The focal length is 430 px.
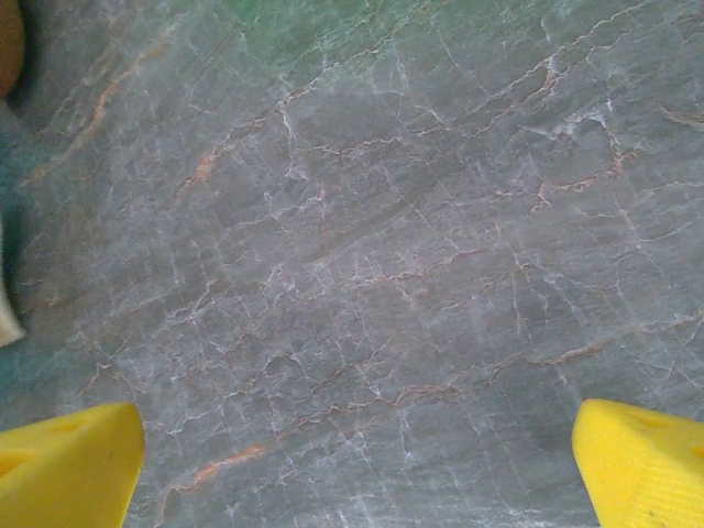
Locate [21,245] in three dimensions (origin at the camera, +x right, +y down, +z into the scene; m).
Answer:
(-0.258, -0.011, 0.328)

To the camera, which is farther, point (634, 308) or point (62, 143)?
point (62, 143)

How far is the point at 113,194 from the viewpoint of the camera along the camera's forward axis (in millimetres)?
292

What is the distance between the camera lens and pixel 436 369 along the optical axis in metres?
0.199

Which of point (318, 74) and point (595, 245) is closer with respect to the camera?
point (595, 245)

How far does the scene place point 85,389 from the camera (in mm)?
288

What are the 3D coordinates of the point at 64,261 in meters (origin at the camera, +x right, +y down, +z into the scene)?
(-0.210, 0.001, 0.307)

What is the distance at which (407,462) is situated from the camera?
20.0 cm

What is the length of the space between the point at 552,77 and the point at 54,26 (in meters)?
0.370

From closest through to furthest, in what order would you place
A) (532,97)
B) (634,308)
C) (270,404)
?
(634,308) → (532,97) → (270,404)

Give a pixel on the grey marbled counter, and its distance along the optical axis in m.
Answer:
(363, 253), 0.217 m

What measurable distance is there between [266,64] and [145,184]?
0.112 meters

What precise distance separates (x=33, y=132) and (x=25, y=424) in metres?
0.221

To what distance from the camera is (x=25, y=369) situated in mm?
314

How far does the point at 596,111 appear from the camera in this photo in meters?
0.181

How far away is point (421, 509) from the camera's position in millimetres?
196

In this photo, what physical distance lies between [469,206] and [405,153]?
4.2cm

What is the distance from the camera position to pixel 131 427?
90 mm
